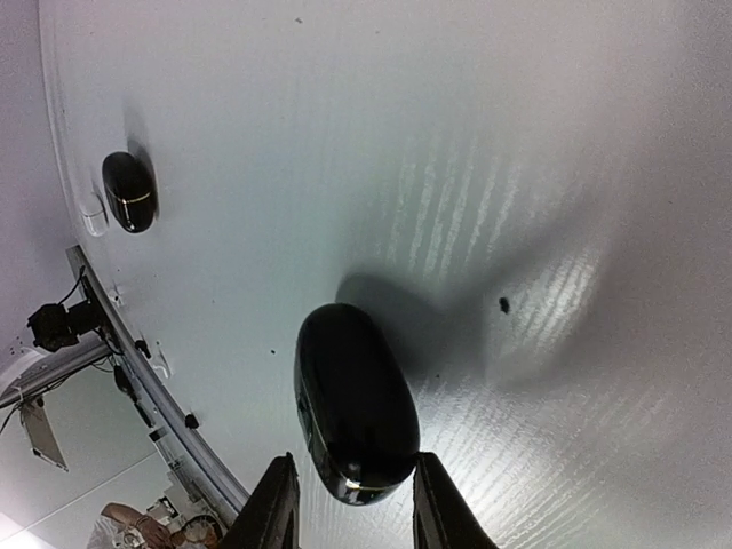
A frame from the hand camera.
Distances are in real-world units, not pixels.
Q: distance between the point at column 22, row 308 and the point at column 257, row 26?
Approx. 100.6 cm

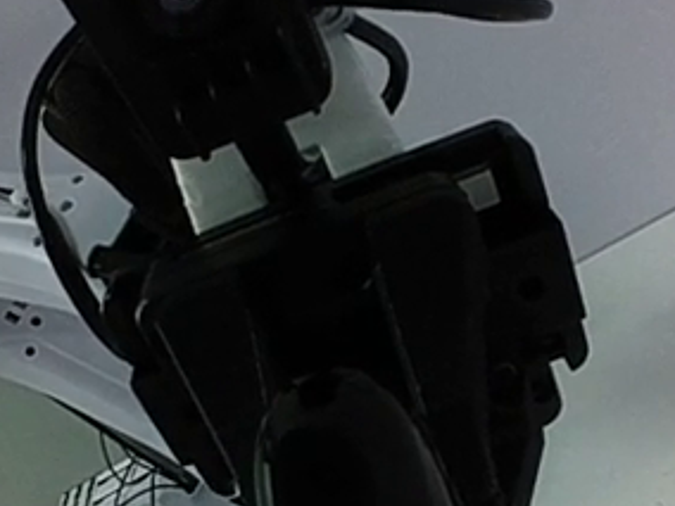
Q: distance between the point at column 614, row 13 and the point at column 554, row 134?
Approx. 10.1 cm

